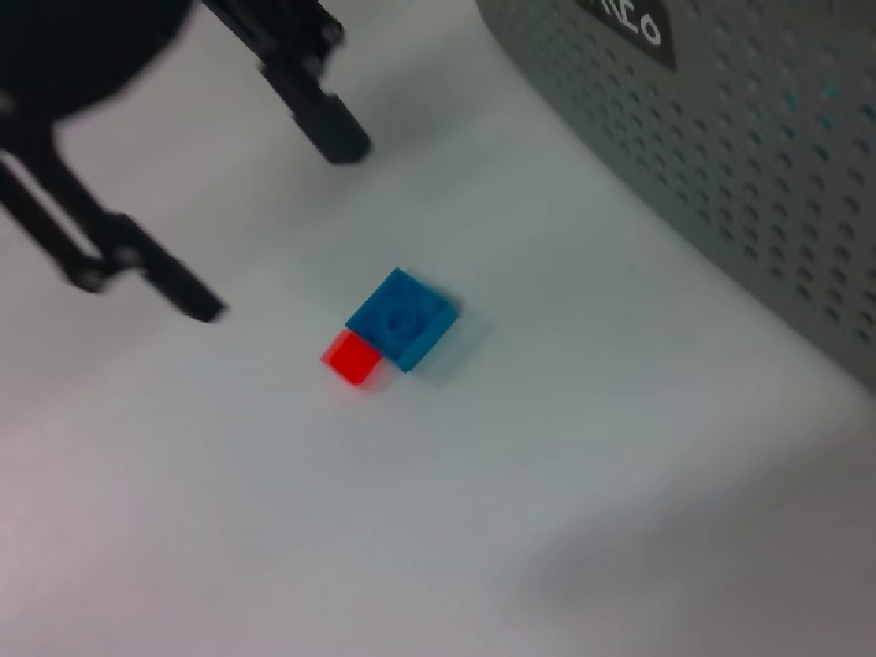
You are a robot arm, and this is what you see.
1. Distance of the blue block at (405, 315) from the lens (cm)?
The camera is 32.4 cm from the blue block at (405, 315).
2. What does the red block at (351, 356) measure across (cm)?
1.8 cm
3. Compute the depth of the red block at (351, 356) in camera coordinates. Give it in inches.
Roughly 12.7 in.
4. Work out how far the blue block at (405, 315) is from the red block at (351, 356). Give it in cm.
Somewhere around 2.7 cm.
